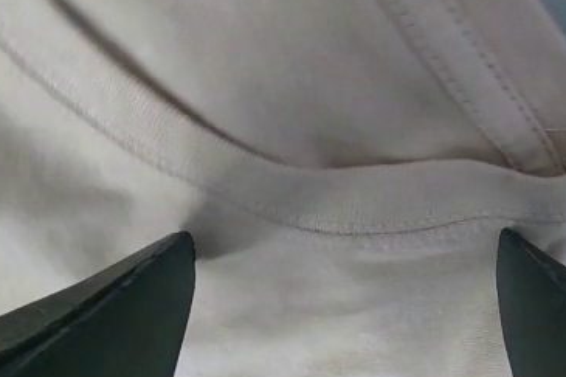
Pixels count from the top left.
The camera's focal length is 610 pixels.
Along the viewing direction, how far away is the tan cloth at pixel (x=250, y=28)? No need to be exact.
approx. 5 in
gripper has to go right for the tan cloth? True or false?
false
